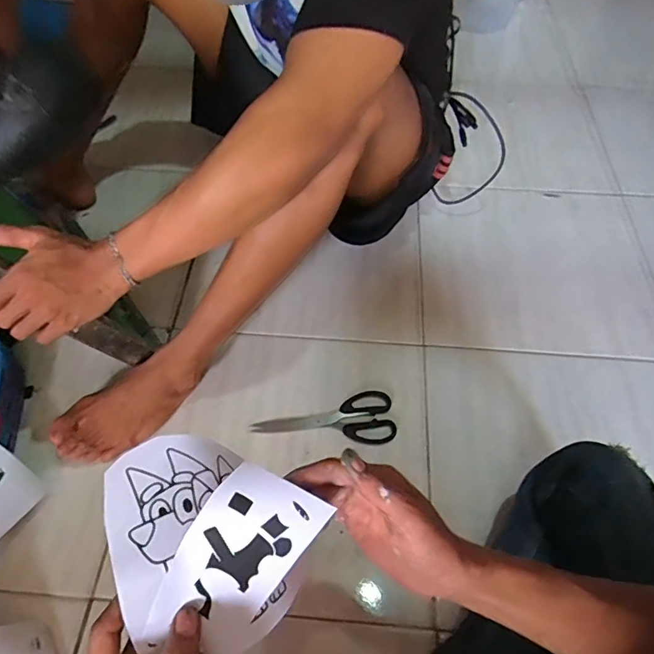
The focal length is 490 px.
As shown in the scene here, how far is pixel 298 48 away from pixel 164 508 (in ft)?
1.313

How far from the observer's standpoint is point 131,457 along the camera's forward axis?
1.082ft

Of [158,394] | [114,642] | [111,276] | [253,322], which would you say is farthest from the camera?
[253,322]

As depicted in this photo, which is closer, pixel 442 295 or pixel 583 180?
pixel 442 295

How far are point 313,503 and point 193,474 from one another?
8.8 centimetres

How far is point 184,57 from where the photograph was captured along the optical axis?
1.130 m

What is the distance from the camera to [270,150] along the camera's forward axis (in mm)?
465

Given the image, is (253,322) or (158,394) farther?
(253,322)

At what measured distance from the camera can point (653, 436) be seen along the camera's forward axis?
0.676 meters

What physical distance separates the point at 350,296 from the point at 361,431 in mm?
224

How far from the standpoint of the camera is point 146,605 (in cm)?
29.5

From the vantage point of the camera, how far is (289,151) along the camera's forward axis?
465mm

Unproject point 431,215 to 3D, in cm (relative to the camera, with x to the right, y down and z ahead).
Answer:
(18.9, -19.9, 93.6)

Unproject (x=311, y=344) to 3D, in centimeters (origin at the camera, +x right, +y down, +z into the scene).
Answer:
(-2.6, 3.0, 76.7)

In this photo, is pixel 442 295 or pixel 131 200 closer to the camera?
pixel 442 295

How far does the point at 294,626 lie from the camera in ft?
1.714

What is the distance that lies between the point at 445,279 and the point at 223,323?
432mm

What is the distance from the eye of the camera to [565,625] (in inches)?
13.81

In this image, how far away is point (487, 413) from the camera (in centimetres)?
69.9

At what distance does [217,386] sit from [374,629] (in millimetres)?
387

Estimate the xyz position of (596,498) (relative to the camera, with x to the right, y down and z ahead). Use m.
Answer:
(0.257, 0.165, 0.464)

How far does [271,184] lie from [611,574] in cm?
48.6

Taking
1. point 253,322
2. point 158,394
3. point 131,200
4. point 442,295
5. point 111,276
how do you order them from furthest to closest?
point 131,200, point 442,295, point 253,322, point 158,394, point 111,276
